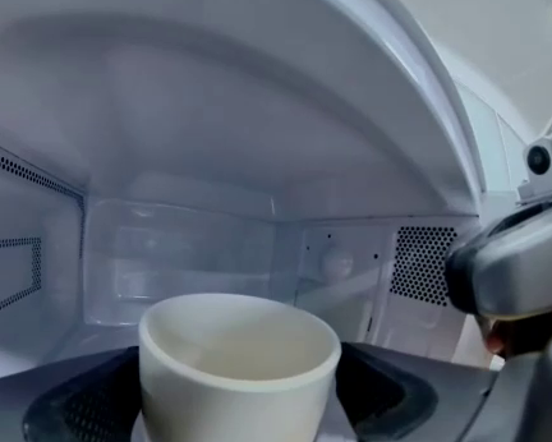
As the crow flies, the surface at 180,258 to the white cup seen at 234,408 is 24.2 cm.
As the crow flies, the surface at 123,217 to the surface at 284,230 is 23.1 cm.
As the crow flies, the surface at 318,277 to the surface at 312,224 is 6.8 cm.
